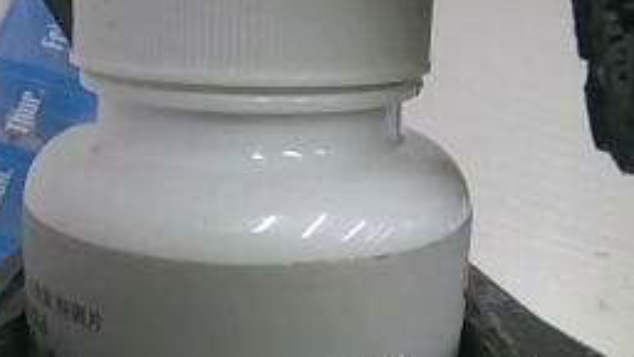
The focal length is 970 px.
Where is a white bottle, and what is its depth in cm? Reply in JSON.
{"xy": [246, 246], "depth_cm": 8.8}
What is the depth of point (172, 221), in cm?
9.0
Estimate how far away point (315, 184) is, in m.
0.092
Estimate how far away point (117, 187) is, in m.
0.094
